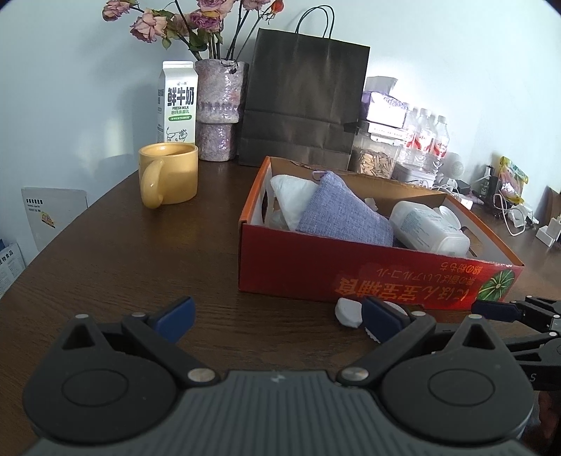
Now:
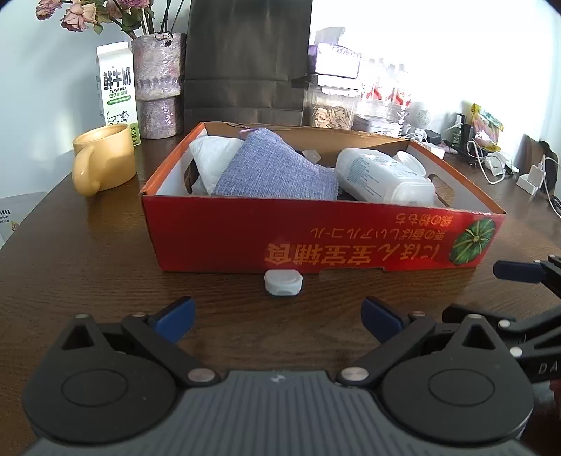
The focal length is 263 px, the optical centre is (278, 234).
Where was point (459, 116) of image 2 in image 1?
[488, 168]
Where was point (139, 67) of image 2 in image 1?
[202, 89]
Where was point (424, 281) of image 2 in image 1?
[454, 319]
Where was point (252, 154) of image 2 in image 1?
[327, 198]
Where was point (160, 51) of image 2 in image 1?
[224, 77]
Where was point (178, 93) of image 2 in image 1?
[236, 121]
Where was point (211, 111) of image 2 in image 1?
[266, 143]
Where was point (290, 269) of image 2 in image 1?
[355, 300]
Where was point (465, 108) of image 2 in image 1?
[494, 160]
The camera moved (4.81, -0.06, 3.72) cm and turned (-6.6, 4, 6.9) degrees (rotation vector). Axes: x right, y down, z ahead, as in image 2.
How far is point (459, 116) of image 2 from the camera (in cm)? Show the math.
Same point in image 1: (488, 168)
Lens distortion: too large to triangulate
Depth ≈ 63.9 cm
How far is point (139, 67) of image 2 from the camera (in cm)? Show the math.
Same point in image 1: (202, 89)
Lens distortion: too large to triangulate
Depth ≈ 40.0 cm
